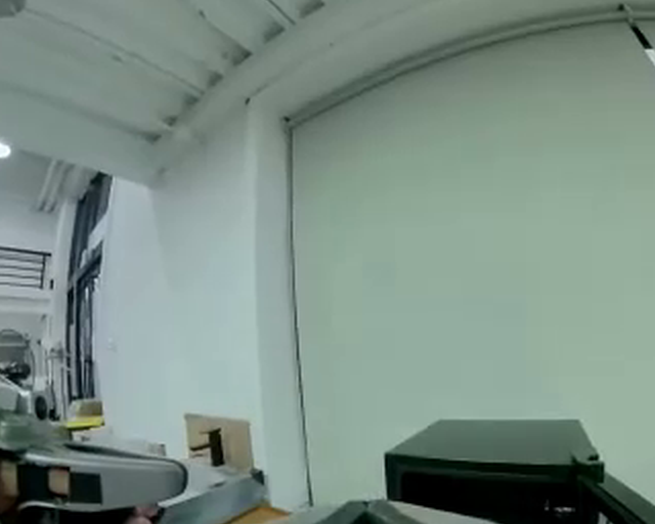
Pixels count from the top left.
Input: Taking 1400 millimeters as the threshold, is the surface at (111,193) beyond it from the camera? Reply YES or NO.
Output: YES
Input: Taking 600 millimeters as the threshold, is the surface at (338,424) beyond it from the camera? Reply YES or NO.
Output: YES
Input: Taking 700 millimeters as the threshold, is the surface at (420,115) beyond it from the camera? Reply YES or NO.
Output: YES
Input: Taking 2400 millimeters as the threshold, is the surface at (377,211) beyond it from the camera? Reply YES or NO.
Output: NO
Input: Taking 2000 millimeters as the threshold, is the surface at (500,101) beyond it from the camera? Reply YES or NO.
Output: NO
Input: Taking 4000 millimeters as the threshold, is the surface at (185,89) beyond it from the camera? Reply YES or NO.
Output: NO
